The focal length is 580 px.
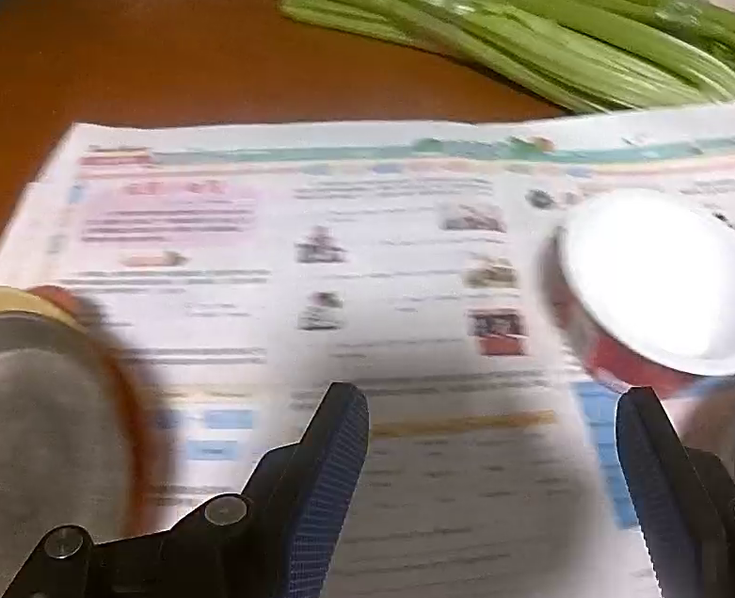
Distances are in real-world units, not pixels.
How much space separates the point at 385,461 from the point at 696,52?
0.335m

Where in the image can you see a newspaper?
(415, 263)

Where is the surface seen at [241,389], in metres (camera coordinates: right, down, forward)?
(-0.056, 0.039, 0.249)

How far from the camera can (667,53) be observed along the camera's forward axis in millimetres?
336

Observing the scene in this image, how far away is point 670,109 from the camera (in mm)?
335

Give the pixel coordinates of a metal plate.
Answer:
(1, 451)

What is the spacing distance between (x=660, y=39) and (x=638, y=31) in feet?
0.055

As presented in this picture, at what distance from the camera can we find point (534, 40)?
362mm

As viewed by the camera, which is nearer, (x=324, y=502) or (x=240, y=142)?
(x=324, y=502)

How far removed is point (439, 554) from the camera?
0.207m

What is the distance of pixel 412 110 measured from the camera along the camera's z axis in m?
0.379

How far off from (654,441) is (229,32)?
458 millimetres

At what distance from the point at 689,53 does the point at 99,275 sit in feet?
1.301

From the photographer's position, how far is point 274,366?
257 mm

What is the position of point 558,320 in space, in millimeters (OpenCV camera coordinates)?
(94, 11, 276)

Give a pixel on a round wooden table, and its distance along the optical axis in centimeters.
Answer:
(151, 27), 44.6 centimeters

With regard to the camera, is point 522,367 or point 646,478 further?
point 522,367

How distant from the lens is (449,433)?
23.9 cm

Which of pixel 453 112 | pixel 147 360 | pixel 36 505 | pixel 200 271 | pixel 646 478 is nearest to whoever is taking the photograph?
pixel 646 478

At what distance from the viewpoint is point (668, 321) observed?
0.842 ft
